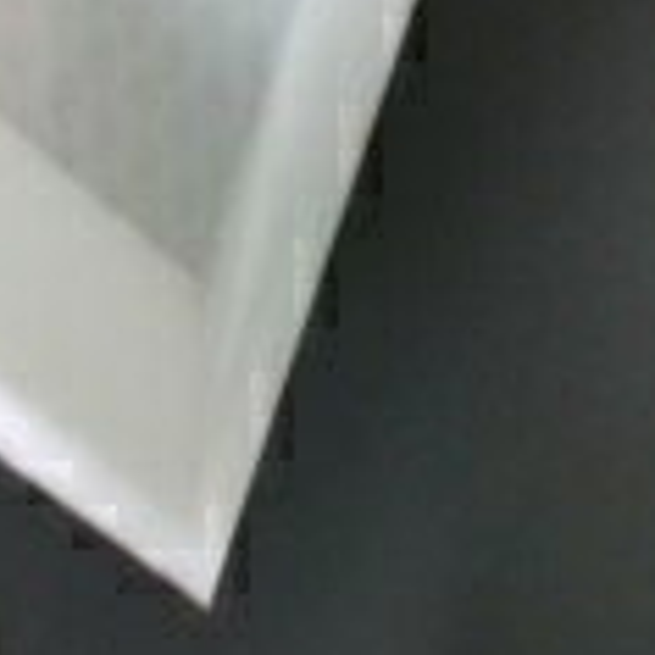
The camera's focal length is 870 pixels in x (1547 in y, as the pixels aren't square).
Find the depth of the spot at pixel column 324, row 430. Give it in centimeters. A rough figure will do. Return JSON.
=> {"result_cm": 16}
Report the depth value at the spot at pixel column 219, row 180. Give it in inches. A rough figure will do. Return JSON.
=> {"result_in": 6}
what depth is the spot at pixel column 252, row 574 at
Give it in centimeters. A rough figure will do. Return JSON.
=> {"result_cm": 16}
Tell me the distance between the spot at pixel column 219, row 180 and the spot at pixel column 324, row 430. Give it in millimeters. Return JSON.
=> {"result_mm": 33}
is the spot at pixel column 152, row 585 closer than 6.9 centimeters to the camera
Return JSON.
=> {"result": false}
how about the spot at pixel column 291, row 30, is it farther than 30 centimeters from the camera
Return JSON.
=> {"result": false}
